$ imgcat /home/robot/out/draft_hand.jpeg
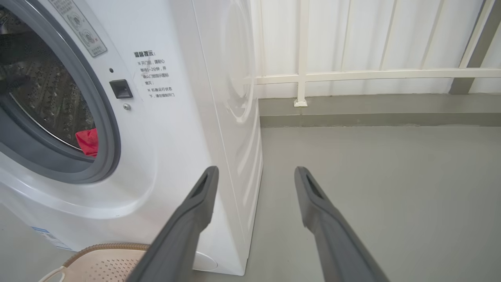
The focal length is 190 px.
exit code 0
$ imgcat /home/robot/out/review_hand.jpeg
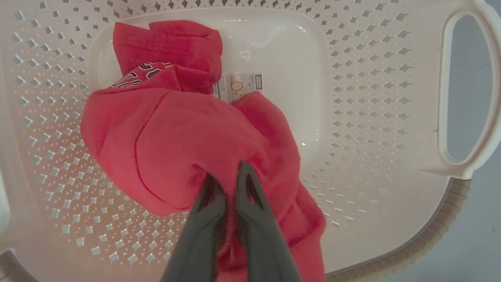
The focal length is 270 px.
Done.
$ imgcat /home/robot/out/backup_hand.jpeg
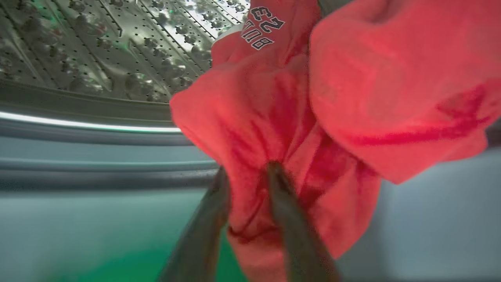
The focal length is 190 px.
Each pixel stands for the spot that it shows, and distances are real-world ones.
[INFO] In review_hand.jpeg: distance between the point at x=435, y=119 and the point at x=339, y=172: 8 cm
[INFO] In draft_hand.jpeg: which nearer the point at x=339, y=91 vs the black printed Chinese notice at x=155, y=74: the black printed Chinese notice at x=155, y=74
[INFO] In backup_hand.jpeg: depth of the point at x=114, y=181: 11 cm
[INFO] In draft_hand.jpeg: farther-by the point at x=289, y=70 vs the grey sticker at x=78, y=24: 76 cm
